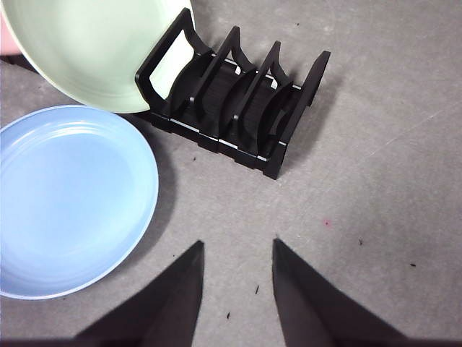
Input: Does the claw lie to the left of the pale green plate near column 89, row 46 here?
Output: No
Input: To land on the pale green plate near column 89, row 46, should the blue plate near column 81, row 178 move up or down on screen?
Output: Up
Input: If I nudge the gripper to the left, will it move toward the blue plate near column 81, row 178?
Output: Yes
